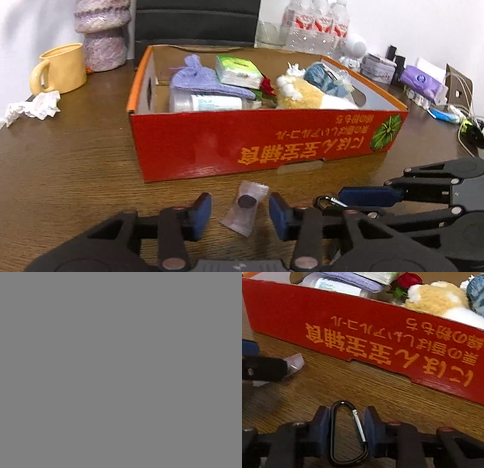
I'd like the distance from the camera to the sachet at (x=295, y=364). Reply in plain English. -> Estimated at 20.3 cm.
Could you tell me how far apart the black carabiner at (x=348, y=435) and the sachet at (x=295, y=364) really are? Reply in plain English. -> That's roughly 8.3 cm.
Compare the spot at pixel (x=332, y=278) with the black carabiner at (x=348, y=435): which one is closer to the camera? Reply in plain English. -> That would be the black carabiner at (x=348, y=435).
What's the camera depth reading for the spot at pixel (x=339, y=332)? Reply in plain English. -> About 20.0 cm from the camera.
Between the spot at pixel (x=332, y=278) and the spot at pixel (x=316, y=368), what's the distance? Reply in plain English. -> About 11.8 cm, straight-line.
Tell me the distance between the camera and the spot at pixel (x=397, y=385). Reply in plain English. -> About 20.3 cm.
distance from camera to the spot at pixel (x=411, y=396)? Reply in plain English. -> Its depth is about 19.4 cm.
